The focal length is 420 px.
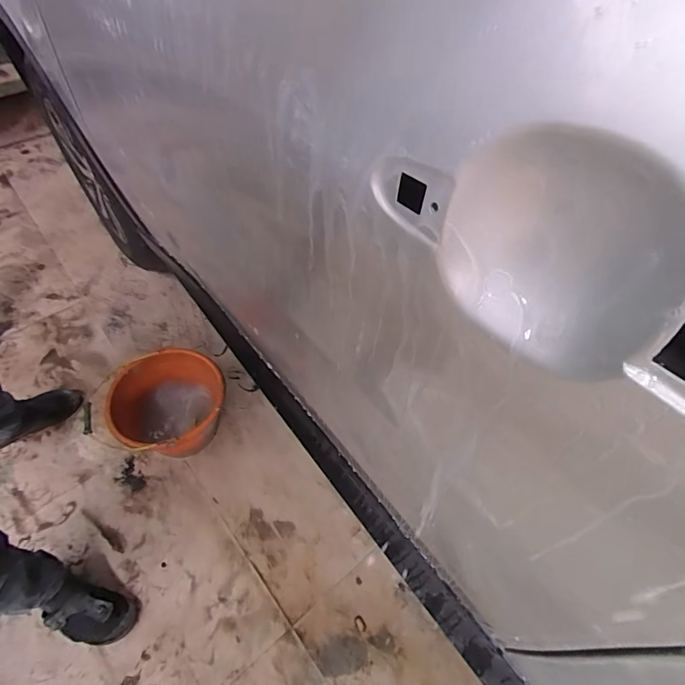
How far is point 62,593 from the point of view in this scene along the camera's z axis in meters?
0.943

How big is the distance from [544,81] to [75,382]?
150.5 cm

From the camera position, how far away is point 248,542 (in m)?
1.107

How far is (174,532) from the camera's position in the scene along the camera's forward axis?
43.54 inches

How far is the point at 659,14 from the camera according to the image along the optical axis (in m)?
0.142

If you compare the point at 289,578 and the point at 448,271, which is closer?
the point at 448,271

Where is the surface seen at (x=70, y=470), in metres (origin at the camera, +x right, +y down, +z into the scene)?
(-0.764, 0.360, 1.186)

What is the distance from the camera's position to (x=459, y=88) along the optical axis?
19.8 centimetres

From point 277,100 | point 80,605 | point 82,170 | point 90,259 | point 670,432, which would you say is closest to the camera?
point 670,432

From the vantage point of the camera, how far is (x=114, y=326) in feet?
4.877

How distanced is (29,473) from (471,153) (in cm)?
141.4

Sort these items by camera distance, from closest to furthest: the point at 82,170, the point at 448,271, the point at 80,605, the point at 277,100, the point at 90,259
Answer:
1. the point at 448,271
2. the point at 277,100
3. the point at 80,605
4. the point at 82,170
5. the point at 90,259

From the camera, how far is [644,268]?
17.5 cm

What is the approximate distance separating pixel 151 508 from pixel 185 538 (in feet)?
0.402

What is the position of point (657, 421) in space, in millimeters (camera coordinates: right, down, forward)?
(139, 35, 185)

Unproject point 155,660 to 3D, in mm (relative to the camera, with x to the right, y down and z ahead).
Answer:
(-422, 721, 955)

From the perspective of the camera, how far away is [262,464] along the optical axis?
1.230 m

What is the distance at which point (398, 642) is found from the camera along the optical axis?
1.005 metres

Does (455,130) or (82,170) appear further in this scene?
(82,170)

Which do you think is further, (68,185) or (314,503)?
(68,185)

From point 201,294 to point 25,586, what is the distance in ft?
2.170

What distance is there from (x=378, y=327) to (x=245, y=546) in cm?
97.0

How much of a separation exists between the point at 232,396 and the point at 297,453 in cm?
28.8
